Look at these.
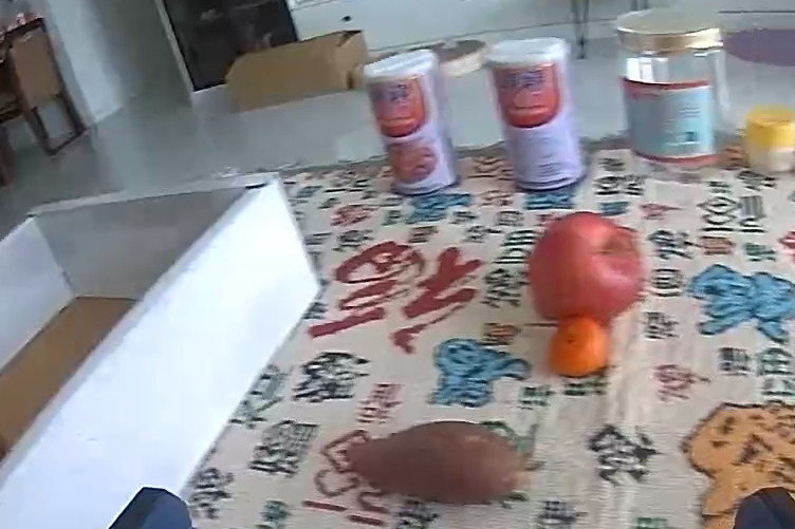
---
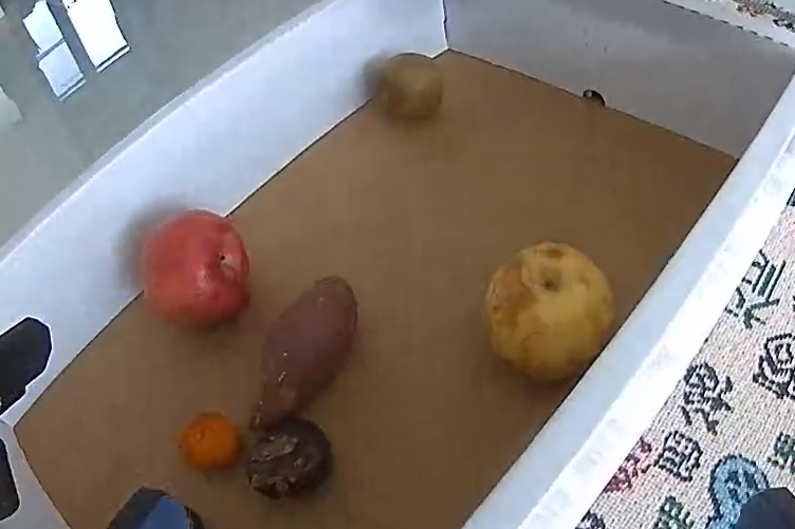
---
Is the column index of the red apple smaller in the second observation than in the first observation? yes
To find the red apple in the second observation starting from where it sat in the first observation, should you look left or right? left
